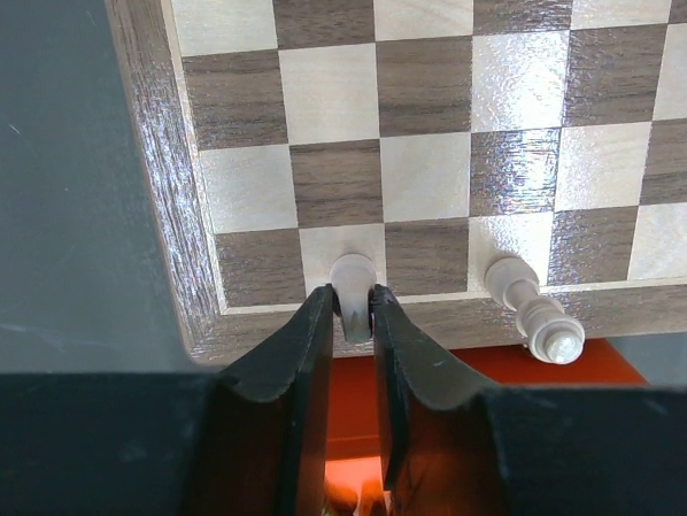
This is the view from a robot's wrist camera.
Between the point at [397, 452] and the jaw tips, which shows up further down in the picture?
the point at [397, 452]

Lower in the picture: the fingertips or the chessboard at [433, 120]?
the fingertips

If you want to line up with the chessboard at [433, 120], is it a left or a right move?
right

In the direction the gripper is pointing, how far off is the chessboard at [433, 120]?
approx. 0.045 meters

